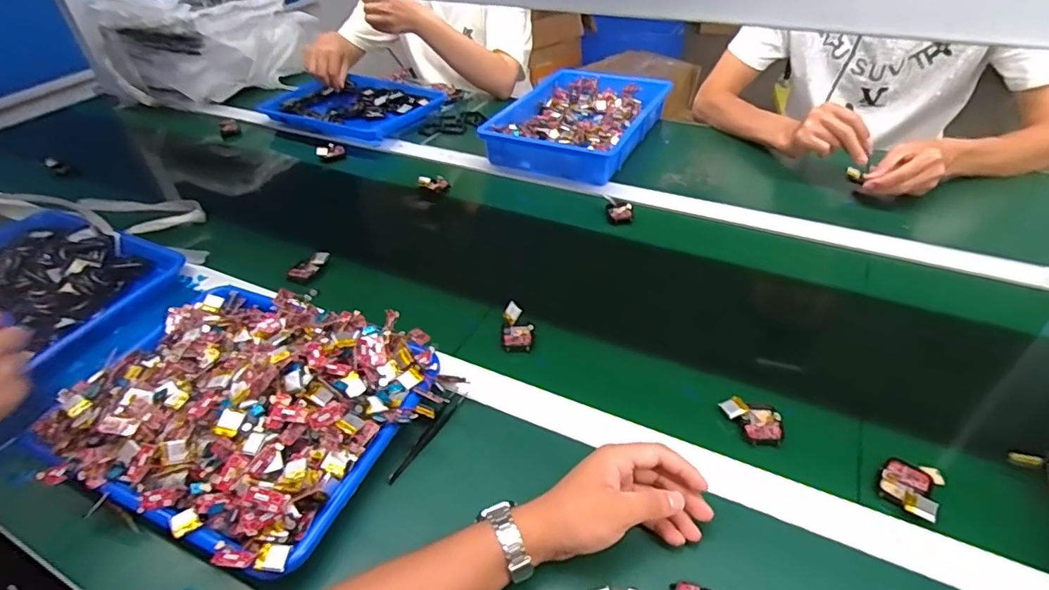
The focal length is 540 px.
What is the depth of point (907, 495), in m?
0.462
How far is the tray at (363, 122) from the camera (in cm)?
109.8
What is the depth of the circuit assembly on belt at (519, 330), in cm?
62.7
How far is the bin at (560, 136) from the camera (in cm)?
101.9
